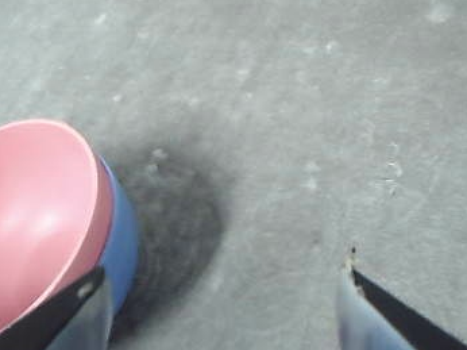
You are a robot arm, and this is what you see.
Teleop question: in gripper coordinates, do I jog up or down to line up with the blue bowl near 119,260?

down

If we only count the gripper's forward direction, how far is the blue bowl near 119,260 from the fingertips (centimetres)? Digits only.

18.9

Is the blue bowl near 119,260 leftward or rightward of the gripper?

left

